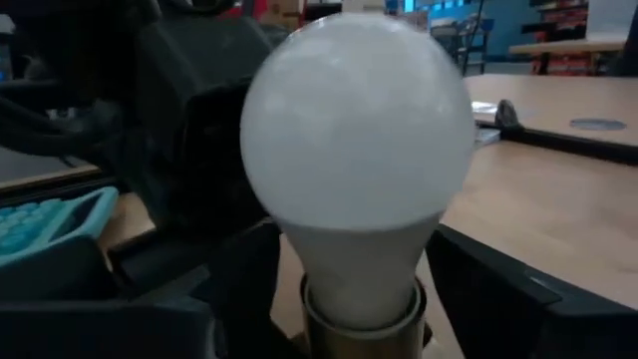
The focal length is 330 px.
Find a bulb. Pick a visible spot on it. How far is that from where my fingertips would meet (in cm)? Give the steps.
Where the fingertips would meet: pixel (353, 238), depth ≈ 10.9 cm
Bulb: pixel (357, 123), depth ≈ 6.1 cm
Forward = object depth - fingertip depth = 6.1 - 10.9 = -4.8 cm
Right of the fingertips ≈ -0.4 cm
Down from the fingertips ≈ -2.9 cm
Straight-line distance = sqrt(forward^2 + right^2 + down^2) = sqrt((-4.8)^2 + (-0.4)^2 + (-2.9)^2) = 5.6 cm
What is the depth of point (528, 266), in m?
0.072
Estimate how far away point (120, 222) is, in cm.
32.4
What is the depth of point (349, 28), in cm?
6.6
